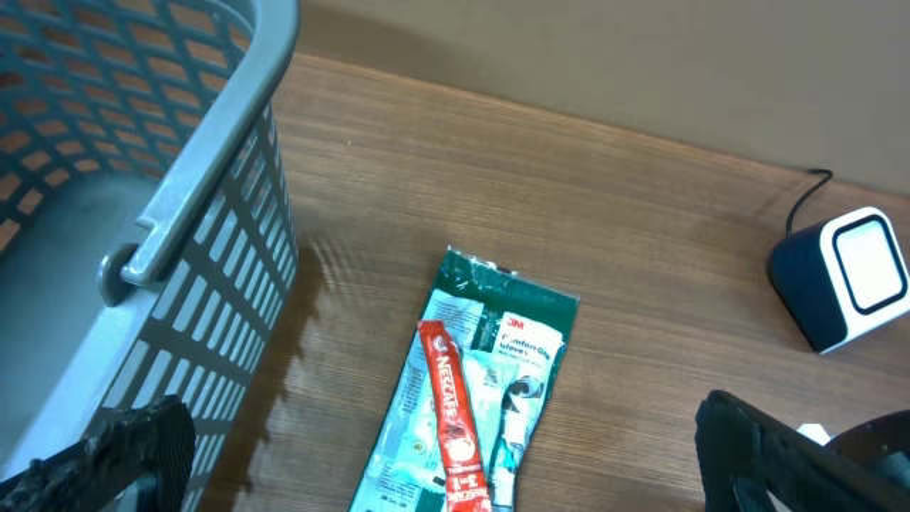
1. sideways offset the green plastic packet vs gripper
1.8 inches to the right
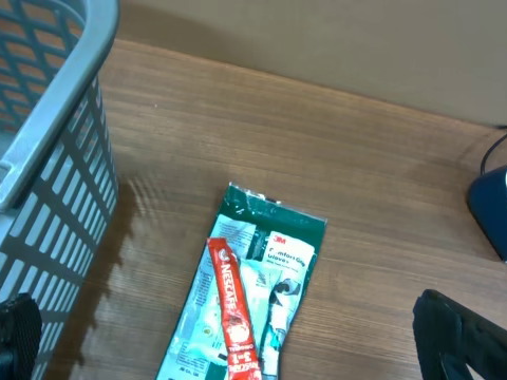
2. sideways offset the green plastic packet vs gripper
1.8 inches to the right
